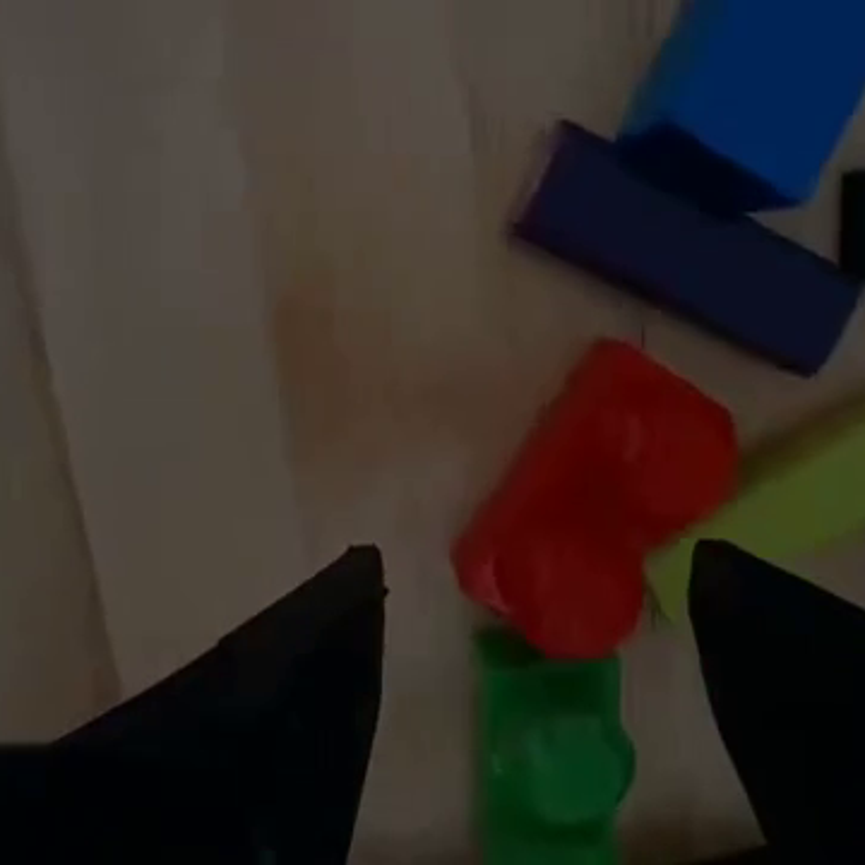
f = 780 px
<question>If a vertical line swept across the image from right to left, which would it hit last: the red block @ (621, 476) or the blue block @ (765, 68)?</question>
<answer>The red block.</answer>
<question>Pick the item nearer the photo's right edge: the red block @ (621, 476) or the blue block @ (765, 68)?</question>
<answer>The blue block.</answer>
